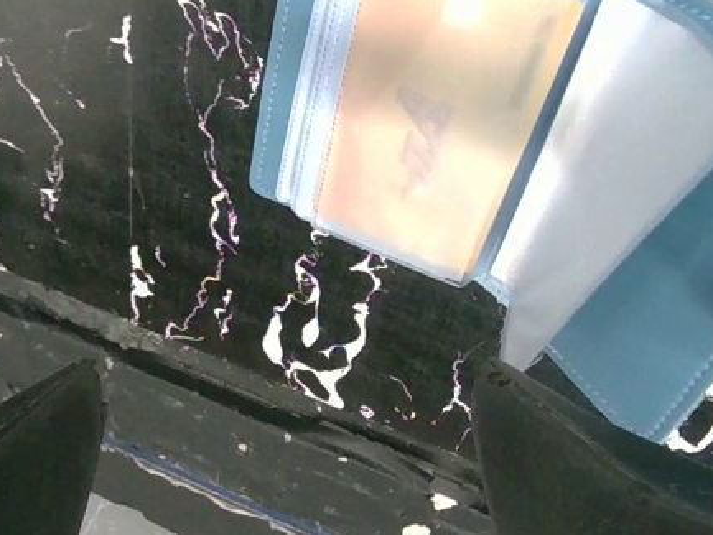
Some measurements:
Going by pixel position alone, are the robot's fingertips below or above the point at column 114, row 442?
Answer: The robot's fingertips appear above the point at column 114, row 442 in the camera image.
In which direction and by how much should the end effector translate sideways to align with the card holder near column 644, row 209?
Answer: Best guess: 8.0 centimeters right.
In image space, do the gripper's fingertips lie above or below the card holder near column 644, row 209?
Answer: In the photo, the gripper's fingertips are below the card holder near column 644, row 209.
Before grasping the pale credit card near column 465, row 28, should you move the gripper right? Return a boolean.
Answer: true
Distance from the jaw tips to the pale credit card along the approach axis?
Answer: 8.5 centimeters more.
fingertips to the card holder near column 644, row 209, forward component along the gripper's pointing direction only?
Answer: Estimated 3.1 centimeters.
